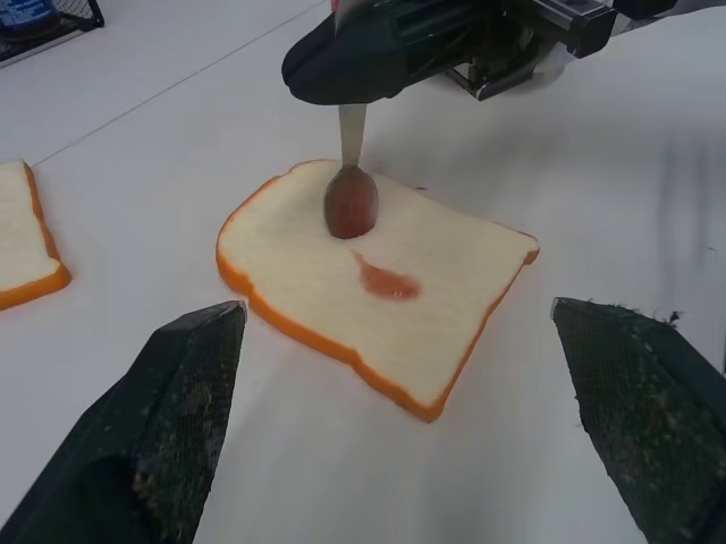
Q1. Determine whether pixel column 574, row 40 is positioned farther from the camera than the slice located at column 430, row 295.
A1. no

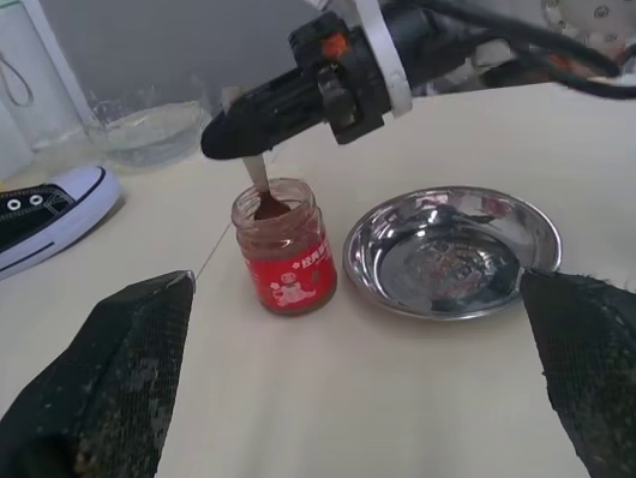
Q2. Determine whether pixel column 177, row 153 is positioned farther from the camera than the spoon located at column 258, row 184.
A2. yes

